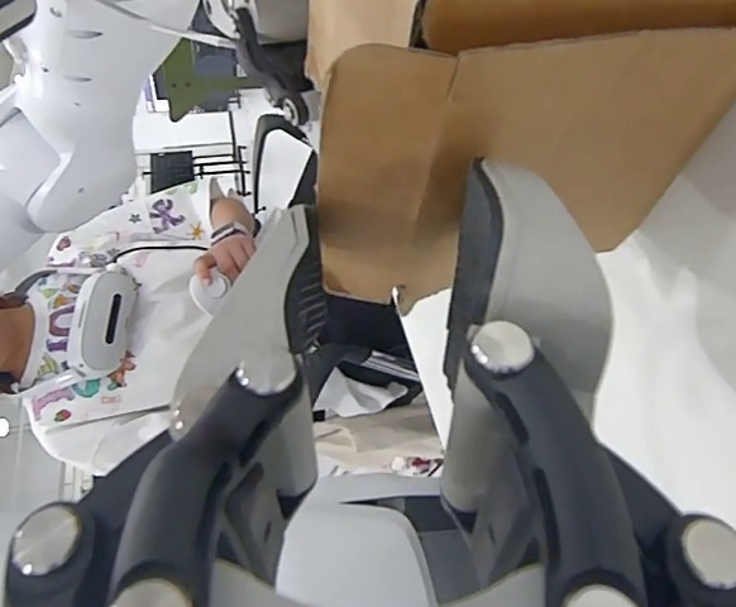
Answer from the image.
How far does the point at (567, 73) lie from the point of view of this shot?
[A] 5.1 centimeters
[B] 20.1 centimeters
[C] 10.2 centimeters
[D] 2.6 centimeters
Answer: [C] 10.2 centimeters
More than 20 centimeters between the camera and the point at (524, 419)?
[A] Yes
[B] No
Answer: [B] No
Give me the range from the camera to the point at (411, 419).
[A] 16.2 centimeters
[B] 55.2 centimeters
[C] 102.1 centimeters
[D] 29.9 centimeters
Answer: [C] 102.1 centimeters
